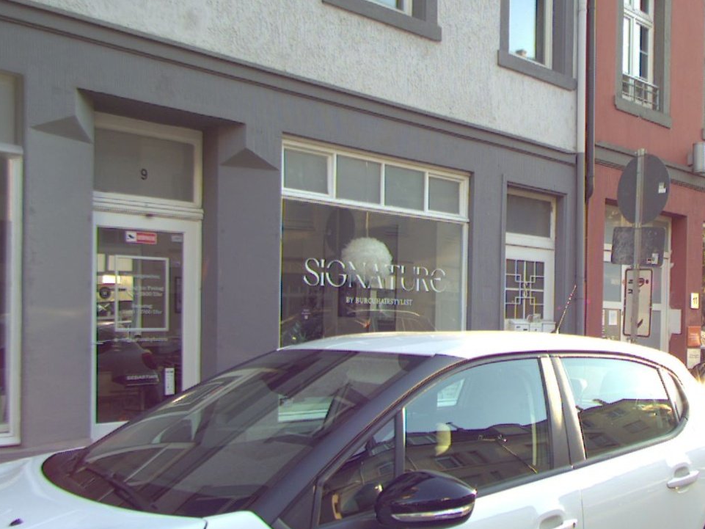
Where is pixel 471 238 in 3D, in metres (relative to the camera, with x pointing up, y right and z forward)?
(0.28, 1.35, 8.16)

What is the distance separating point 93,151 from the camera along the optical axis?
21.2ft

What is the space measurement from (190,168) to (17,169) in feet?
5.09

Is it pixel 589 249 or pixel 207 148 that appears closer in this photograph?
pixel 207 148

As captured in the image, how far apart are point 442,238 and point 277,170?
255 cm

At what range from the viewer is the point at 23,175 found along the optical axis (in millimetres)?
5652

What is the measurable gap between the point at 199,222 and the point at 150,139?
0.80m

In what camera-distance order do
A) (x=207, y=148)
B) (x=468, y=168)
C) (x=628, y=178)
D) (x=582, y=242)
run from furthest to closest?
1. (x=582, y=242)
2. (x=468, y=168)
3. (x=207, y=148)
4. (x=628, y=178)

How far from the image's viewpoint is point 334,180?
23.6 ft

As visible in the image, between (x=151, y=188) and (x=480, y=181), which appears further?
(x=480, y=181)

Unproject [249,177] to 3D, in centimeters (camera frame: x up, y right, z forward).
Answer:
(72, -87, 666)

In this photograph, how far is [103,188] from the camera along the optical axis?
6455mm

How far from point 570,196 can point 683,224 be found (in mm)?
2972

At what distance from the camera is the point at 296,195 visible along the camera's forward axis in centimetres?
694

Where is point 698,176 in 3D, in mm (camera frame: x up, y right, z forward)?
(1338, 5352, 10806)

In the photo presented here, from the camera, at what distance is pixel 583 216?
9047mm

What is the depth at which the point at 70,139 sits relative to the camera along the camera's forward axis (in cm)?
585

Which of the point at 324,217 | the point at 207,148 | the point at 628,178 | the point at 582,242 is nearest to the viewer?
the point at 628,178

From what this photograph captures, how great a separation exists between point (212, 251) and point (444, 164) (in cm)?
273

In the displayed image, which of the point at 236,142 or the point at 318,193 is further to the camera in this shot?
the point at 318,193

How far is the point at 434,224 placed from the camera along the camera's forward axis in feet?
29.8

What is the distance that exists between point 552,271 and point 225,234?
4418 millimetres

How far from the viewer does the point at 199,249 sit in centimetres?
692
